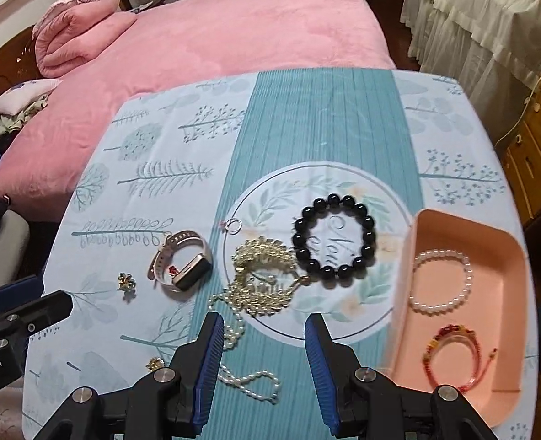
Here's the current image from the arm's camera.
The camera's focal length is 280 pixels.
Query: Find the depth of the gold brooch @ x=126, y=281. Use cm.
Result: Around 28.5 cm.
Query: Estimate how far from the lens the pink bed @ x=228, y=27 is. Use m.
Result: Approximately 0.944 m.
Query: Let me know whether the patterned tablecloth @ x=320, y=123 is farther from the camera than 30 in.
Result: No
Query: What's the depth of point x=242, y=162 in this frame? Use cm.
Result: The depth is 35.3 cm.
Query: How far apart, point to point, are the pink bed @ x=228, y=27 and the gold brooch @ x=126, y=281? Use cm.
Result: Estimated: 108.8 cm.
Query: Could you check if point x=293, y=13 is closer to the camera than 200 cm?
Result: Yes
